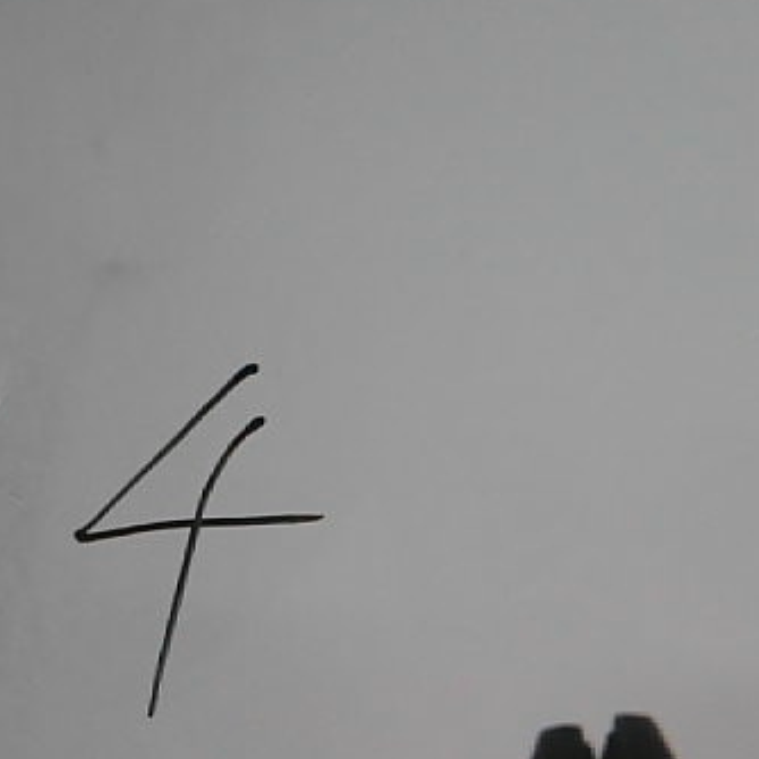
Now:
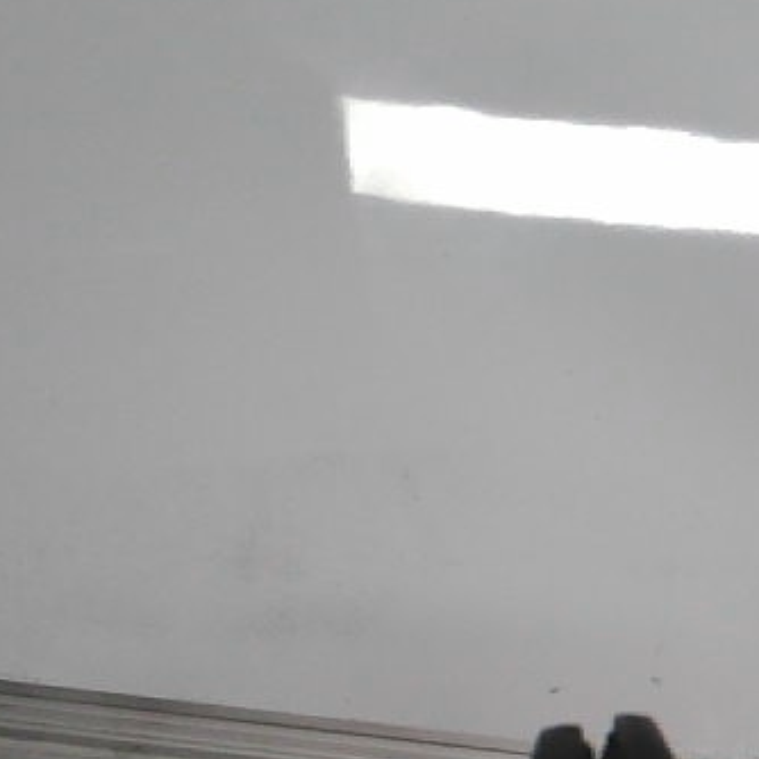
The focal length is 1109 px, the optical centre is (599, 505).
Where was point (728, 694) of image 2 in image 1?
out of view
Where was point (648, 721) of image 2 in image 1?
on the gripper
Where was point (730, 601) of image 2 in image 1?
out of view
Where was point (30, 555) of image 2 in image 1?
out of view
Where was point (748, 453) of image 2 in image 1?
out of view
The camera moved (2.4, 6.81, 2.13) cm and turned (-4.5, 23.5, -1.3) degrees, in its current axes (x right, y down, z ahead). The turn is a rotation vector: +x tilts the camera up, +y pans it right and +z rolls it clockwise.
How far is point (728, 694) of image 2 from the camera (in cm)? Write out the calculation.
Same point in image 1: out of view, so can't triangulate
Estimated depth ≈ 24.5 cm
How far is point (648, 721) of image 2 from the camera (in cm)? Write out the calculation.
Same point in image 1: it moves with the camera, so can't triangulate
Estimated depth ≈ 11.4 cm
